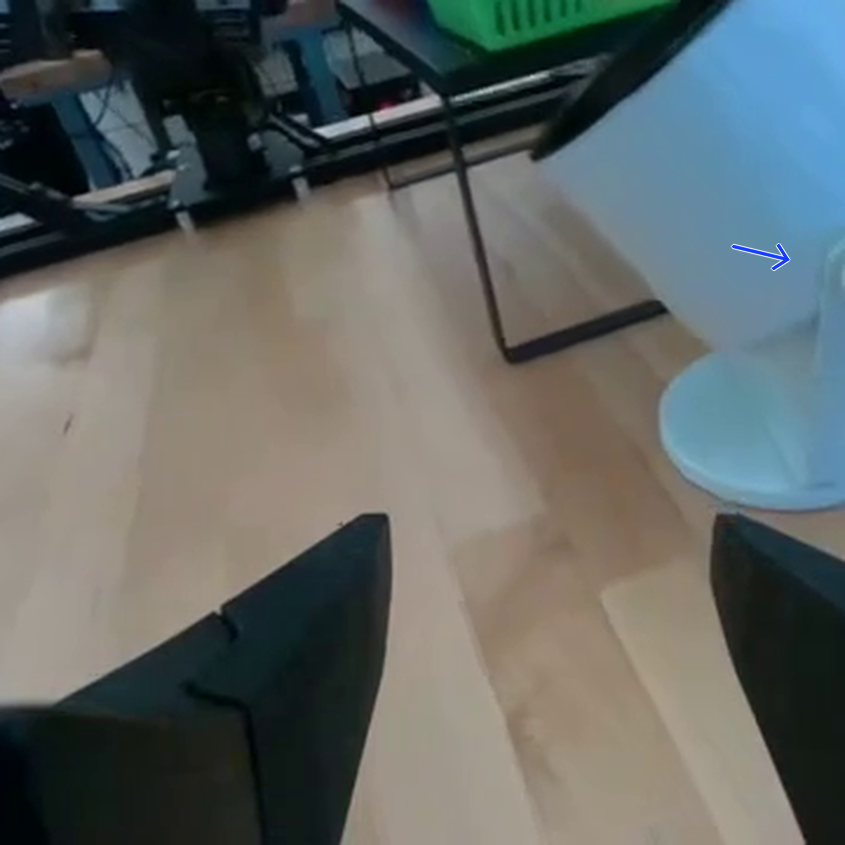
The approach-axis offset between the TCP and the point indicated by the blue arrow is 5.4 in.
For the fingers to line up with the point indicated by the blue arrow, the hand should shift 3.1 in to the right.
